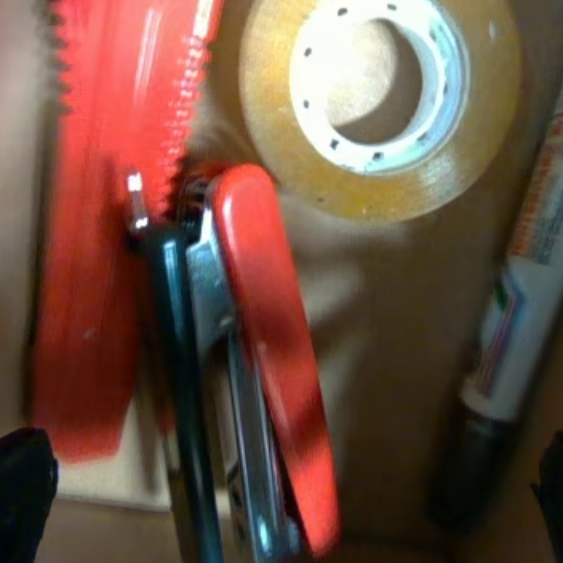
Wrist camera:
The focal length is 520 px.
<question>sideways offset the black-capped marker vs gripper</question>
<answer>6.0 centimeters to the right.</answer>
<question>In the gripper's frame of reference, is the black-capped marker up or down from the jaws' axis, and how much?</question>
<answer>2.7 centimeters up.</answer>
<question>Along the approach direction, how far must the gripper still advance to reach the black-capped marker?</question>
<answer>3.7 centimeters.</answer>
